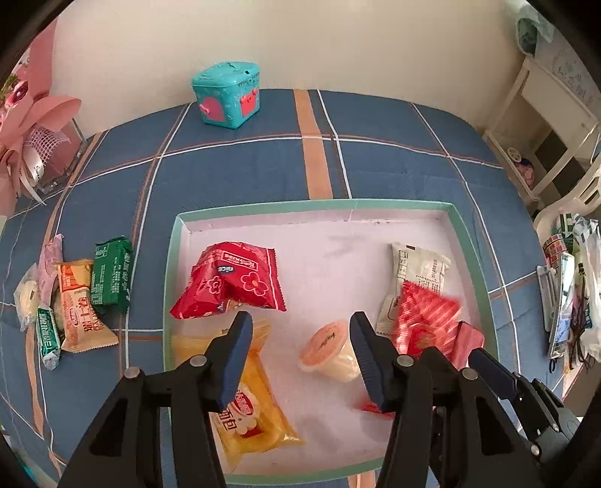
The estimated distance from the white packet @ 413,278 to the green packet @ 111,278 is 28.2 centimetres.
The white packet @ 413,278 and the red flower-print packet @ 233,282 differ in depth, and the closer of them is the red flower-print packet.
Between the green packet @ 111,278 and the yellow bread packet @ 255,413, the more distant from the lens is the green packet.
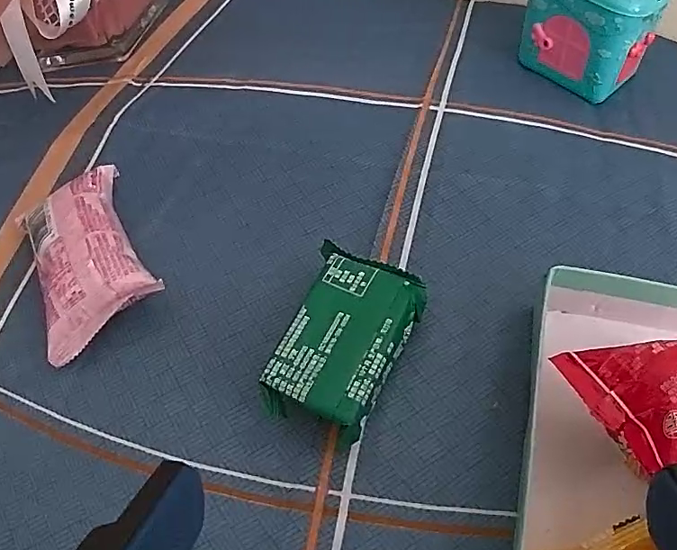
The estimated distance from the plaid cloth @ 245,163 to the green packet @ 346,356 is 14.4 centimetres.
The green packet @ 346,356 and the plaid cloth @ 245,163 differ in depth, and the closer of them is the green packet.
Between the point at 322,15 and the point at 392,87, the more distant from the lens is the point at 322,15.
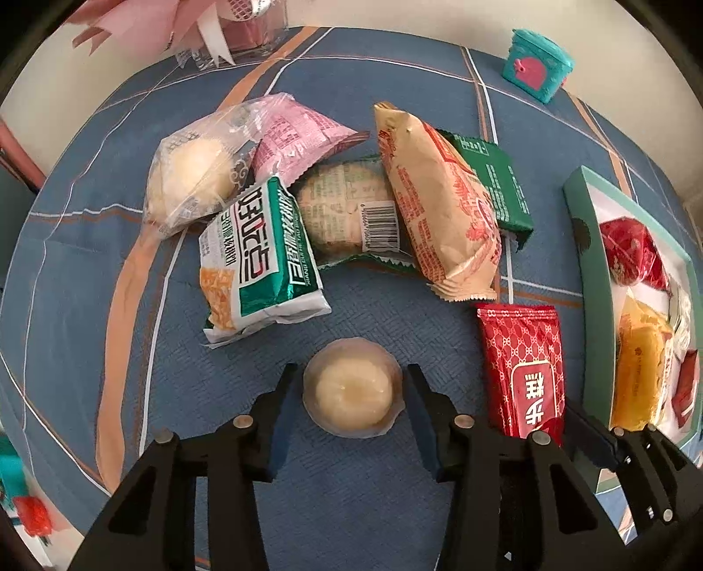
The estimated distance from the pale round pastry @ 351,395 to the green-and-white packet @ 259,259 is 6.1 centimetres.
The beige packet @ 439,211 and the blue table @ 131,374 differ in depth, and the closer of them is the beige packet.
Between the point at 423,86 and the point at 447,169, the more distant from the lens is the point at 423,86.
